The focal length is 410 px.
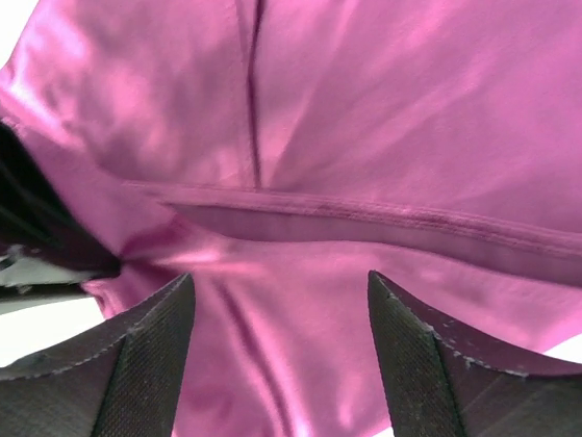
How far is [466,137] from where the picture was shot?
154 mm

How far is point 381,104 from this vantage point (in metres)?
0.16

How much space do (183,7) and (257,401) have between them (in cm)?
18.5

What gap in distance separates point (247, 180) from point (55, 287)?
0.09 metres

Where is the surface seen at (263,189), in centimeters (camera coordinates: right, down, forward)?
(-1.2, -1.2, 17.8)

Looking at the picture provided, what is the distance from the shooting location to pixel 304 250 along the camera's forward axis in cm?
17.8

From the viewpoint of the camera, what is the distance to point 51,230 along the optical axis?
157 millimetres

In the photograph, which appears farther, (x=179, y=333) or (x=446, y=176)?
(x=446, y=176)

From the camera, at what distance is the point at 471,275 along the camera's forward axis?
162 mm

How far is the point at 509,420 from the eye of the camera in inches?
2.30

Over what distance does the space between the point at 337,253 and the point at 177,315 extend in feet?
0.25

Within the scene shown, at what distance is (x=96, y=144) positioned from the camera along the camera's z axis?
7.61 inches

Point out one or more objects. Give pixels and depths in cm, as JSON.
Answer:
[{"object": "shiny cloth", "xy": [370, 109], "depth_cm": 16.0}]

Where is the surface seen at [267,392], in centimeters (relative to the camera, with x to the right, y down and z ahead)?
(-1.2, 8.6, 19.8)

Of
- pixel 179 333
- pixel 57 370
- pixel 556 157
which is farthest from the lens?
pixel 556 157

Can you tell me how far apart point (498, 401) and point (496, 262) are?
4.34 inches

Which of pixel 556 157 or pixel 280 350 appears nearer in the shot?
pixel 556 157

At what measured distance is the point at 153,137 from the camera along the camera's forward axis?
0.608ft
